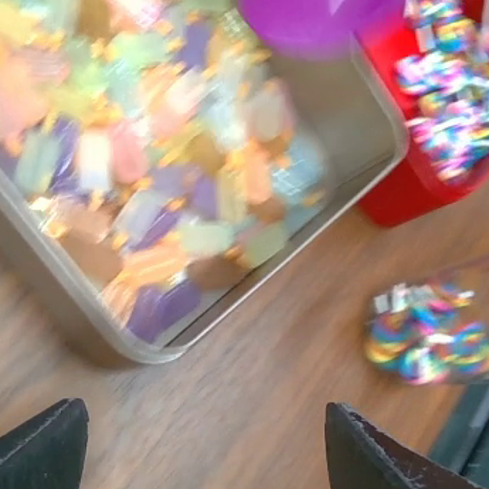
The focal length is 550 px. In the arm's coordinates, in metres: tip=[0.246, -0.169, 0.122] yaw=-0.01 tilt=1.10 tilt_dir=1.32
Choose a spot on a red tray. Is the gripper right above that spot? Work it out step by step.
Red tray: at (411, 190)
Going straight down, the gripper lands at: (108, 421)
Gap right in the image ≈ 0.153 m
Gap up in the image ≈ 0.127 m
Image right, in the arm's axes = (cos(yaw), sin(yaw)) = (cos(-0.01), sin(-0.01)) = (1.000, -0.010)
Image up, in the arm's axes = (-sin(yaw), cos(yaw)) = (0.010, 1.000)
Move = gap right × image right + gap up × image up = 0.153 × (1.000, -0.010) + 0.127 × (0.010, 1.000) = (0.154, 0.125) m
New position = tip + move = (0.246, -0.169) + (0.154, 0.125) = (0.400, -0.044) m
Length of the move = √(0.154² + 0.125²) = 0.198 m
Lined up (within 0.02 m)? 0.198 ≥ 0.02, so no
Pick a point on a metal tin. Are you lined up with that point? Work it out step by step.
Metal tin: at (345, 105)
Going straight down, the gripper lands at: (108, 421)
Gap right in the image ≈ 0.107 m
Gap up in the image ≈ 0.165 m
Image right, in the arm's axes = (cos(yaw), sin(yaw)) = (cos(-0.01), sin(-0.01)) = (1.000, -0.010)
Image up, in the arm's axes = (-sin(yaw), cos(yaw)) = (0.010, 1.000)
Move = gap right × image right + gap up × image up = 0.107 × (1.000, -0.010) + 0.165 × (0.010, 1.000) = (0.109, 0.164) m
New position = tip + move = (0.246, -0.169) + (0.109, 0.164) = (0.355, -0.005) m
Length of the move = √(0.109² + 0.164²) = 0.197 m
Lined up (within 0.02 m)? 0.197 ≥ 0.02, so no
